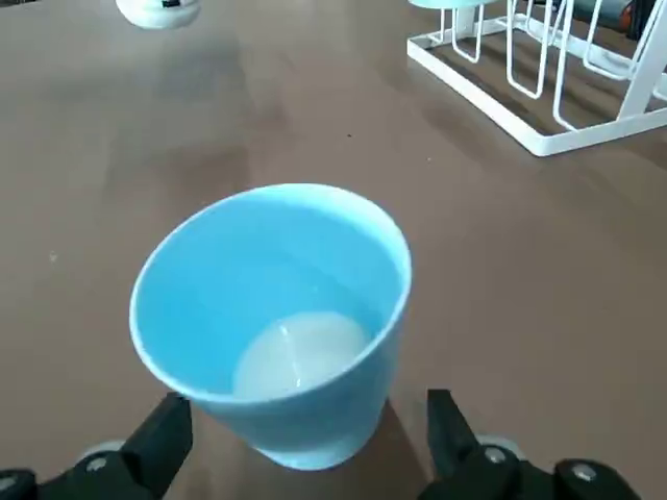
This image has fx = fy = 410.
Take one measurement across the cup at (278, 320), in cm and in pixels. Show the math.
Physical size ≈ 7.1 cm
Opposite edges: (211, 414), (366, 200)
Apparent size = √((366 − 211)² + (414 − 200)²) = 264 px
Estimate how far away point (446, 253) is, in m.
0.221
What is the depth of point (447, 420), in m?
0.116
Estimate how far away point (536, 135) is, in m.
0.268
